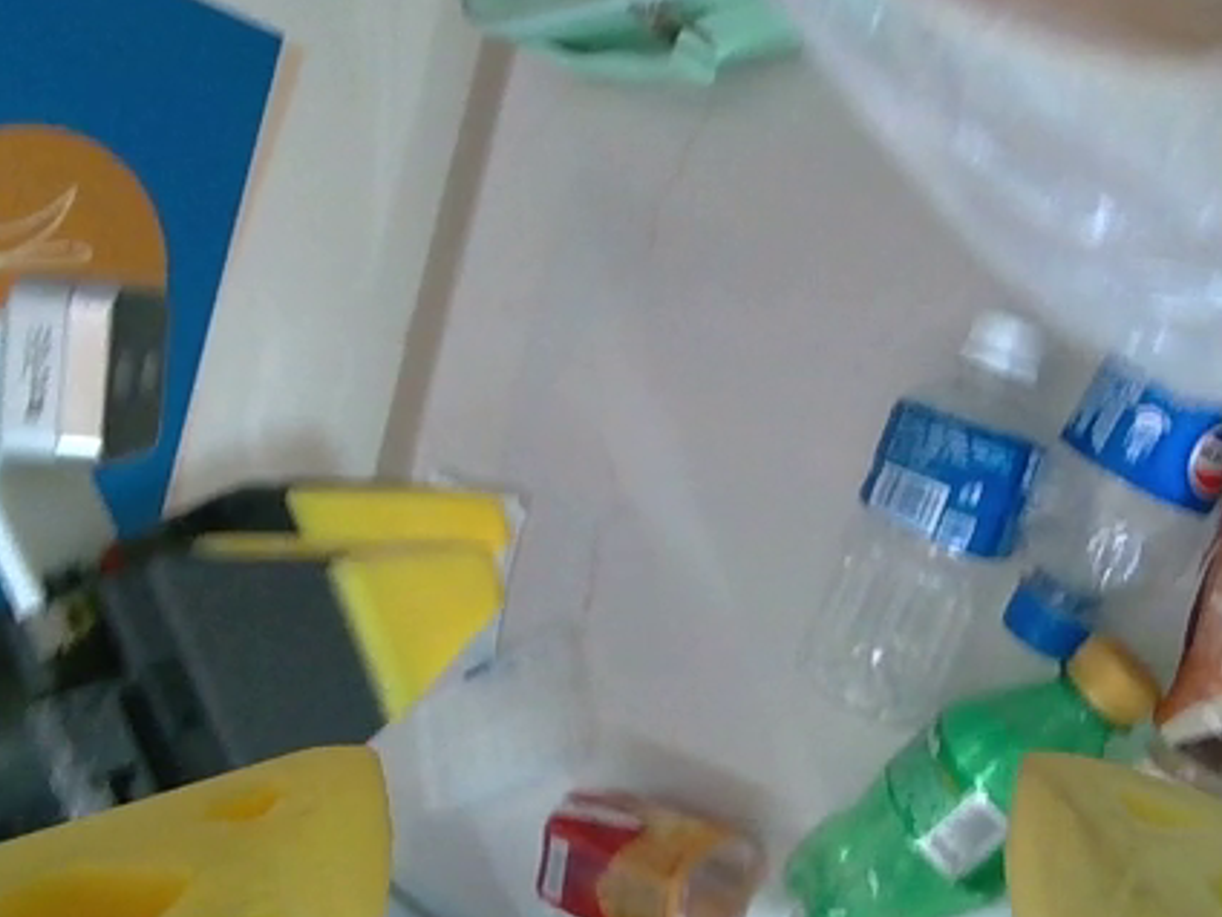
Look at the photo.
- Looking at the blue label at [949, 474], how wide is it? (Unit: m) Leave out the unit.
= 0.057
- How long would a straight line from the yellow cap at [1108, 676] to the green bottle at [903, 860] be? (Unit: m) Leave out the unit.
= 0.097
